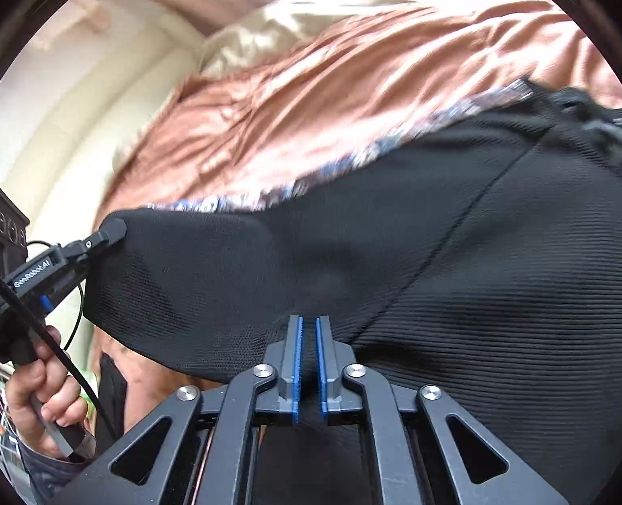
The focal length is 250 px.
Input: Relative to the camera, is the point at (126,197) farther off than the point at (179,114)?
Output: Nope.
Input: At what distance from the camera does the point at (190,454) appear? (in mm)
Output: 47
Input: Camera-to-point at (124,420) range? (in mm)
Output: 219
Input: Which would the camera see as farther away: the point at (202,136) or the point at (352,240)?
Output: point at (202,136)
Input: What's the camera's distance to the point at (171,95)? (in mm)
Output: 543
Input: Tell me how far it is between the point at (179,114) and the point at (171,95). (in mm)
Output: 106
